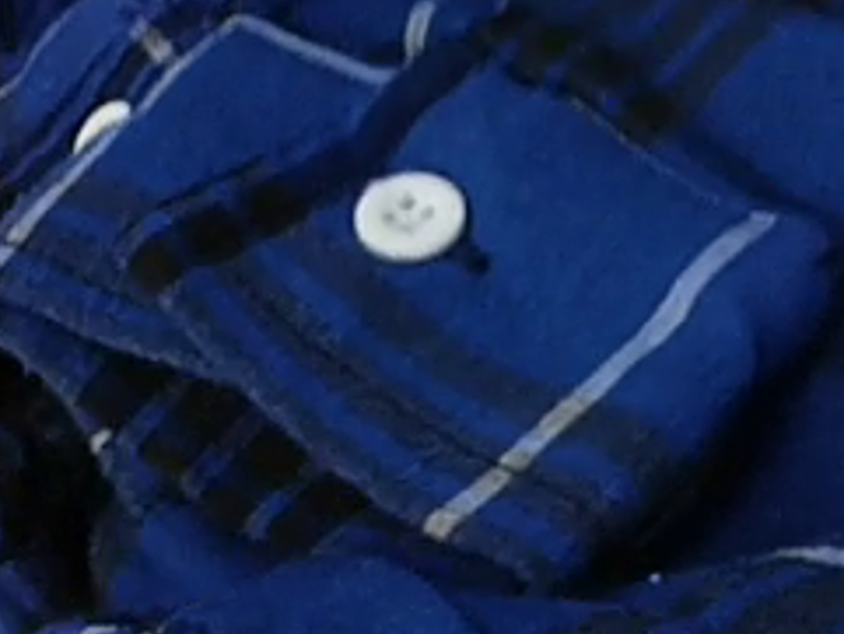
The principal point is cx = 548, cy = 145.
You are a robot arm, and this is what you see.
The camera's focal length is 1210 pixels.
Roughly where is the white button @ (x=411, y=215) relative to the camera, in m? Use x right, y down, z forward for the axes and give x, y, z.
(-0.017, 0.009, 0.149)
